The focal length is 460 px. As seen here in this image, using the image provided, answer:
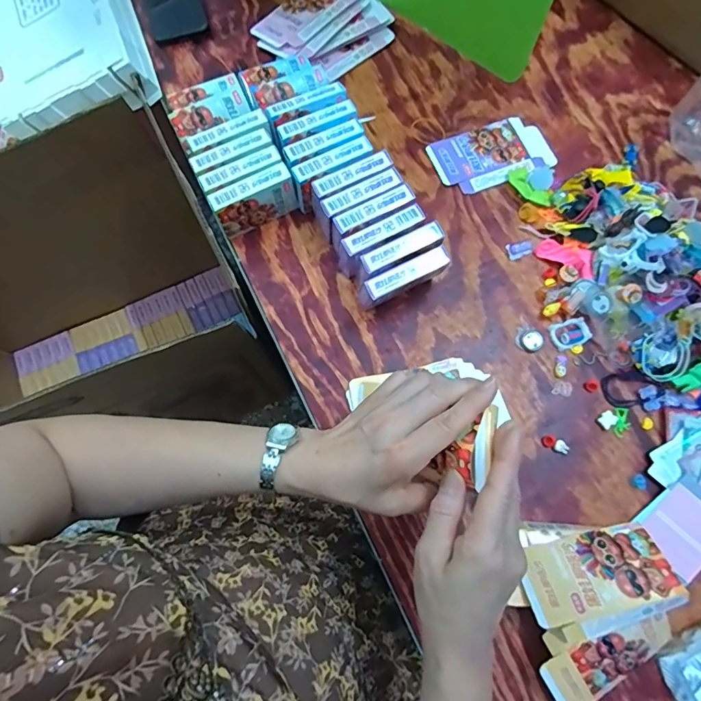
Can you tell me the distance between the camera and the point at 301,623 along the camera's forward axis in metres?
0.361

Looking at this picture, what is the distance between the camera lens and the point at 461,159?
1.895ft

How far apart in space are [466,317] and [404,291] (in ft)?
0.252

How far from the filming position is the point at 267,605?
1.163 ft

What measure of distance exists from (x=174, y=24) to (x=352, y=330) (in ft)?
1.654

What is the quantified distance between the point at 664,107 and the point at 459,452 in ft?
1.950

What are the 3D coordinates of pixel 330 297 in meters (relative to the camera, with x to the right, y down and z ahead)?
(-0.023, -0.062, 0.530)

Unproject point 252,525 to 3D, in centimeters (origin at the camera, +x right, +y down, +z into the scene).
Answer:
(-9.5, 17.1, 44.7)

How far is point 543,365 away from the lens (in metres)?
0.509

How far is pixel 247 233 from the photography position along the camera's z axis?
0.550 metres

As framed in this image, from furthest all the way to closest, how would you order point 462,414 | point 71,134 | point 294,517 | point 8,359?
point 8,359 > point 71,134 > point 294,517 > point 462,414

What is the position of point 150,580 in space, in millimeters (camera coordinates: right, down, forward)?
(-105, 120, 239)

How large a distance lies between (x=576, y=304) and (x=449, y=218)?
0.179m

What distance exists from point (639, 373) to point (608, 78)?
414mm

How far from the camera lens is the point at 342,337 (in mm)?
516

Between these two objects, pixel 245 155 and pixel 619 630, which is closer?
pixel 619 630

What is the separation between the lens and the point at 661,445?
47.9cm

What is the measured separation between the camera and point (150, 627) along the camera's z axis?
0.220 m

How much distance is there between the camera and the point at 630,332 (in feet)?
1.669

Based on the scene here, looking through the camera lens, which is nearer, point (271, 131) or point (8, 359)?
point (271, 131)

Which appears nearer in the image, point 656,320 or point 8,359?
point 656,320

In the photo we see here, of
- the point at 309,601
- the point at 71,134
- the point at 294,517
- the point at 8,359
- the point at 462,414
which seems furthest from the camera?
the point at 8,359

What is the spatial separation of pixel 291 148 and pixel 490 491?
0.411 meters
